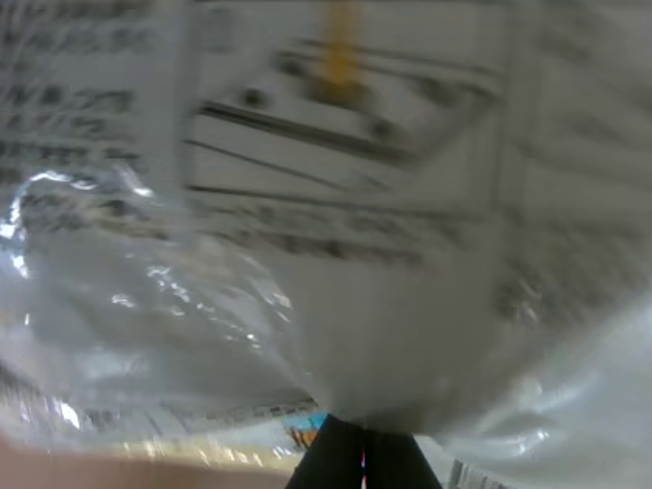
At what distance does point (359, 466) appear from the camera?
7.2cm

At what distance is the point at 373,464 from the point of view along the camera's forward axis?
0.069 m

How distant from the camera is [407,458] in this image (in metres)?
0.067

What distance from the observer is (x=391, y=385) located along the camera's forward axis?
0.098m

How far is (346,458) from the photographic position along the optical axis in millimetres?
69

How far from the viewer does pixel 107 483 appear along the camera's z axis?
21.0cm
